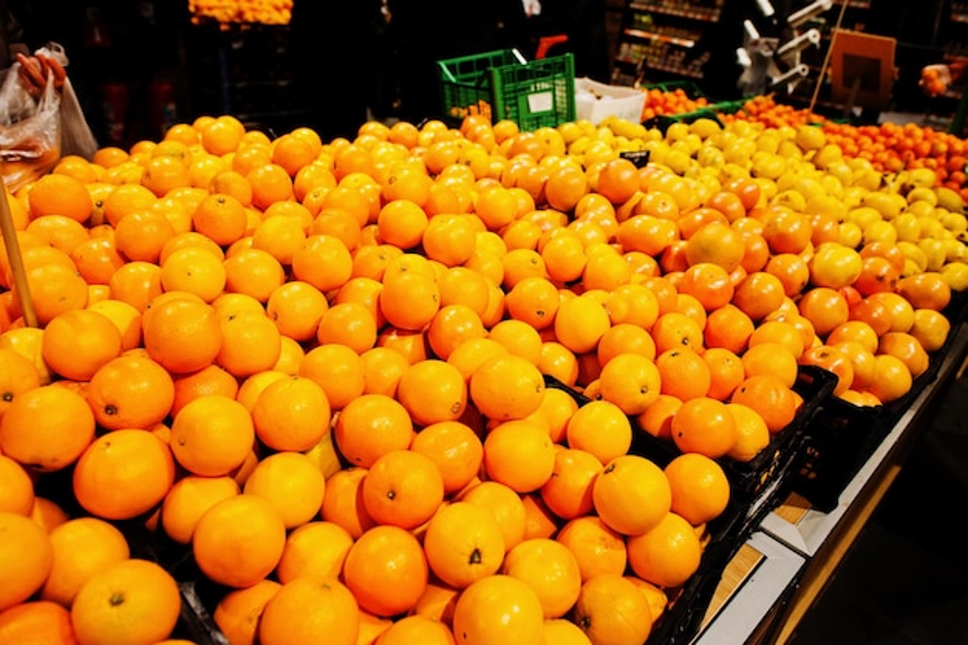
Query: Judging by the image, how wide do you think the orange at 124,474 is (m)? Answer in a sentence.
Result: A gripper closing on the orange at 124,474 needs an opening of about 0.080 m.
